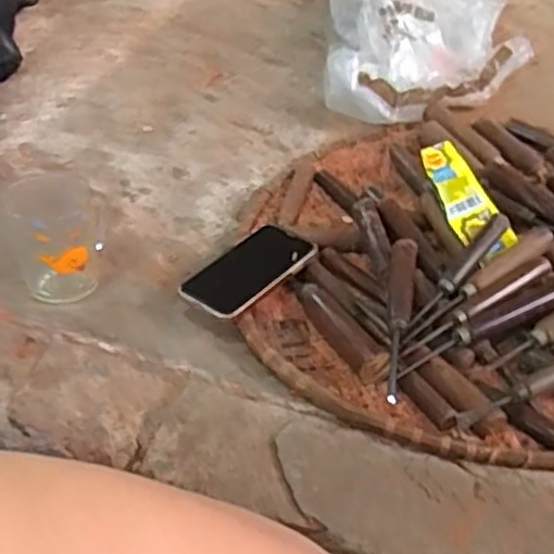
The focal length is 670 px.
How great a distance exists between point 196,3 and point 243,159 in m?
0.440

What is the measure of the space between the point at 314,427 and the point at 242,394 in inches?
2.86

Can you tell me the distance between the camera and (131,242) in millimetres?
778

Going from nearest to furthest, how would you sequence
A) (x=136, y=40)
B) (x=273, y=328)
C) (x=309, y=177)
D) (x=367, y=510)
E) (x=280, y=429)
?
(x=367, y=510)
(x=280, y=429)
(x=273, y=328)
(x=309, y=177)
(x=136, y=40)

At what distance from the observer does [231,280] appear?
0.673 m

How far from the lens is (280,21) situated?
1167 mm

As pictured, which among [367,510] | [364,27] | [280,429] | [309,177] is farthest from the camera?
[364,27]

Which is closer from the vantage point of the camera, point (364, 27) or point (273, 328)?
point (273, 328)

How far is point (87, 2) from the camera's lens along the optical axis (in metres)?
1.222

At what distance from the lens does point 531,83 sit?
1.029 meters

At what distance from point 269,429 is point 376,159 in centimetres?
43.1

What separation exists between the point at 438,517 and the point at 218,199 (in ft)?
1.557

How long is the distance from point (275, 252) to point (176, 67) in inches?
18.79

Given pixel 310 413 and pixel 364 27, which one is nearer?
pixel 310 413

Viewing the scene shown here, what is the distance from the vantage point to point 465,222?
71.5 centimetres

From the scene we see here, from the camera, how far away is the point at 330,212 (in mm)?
809

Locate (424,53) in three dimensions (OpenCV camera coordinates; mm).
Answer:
(197, -293, 985)

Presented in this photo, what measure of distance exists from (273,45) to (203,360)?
648 mm

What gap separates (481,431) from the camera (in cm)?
53.9

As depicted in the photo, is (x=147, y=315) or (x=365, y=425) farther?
(x=147, y=315)

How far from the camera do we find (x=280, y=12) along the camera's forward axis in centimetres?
119.1

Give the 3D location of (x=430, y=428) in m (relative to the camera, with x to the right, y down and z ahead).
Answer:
(0.125, 0.125, 0.546)

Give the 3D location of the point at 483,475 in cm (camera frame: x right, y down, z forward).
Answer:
(16.1, 15.6, 51.7)
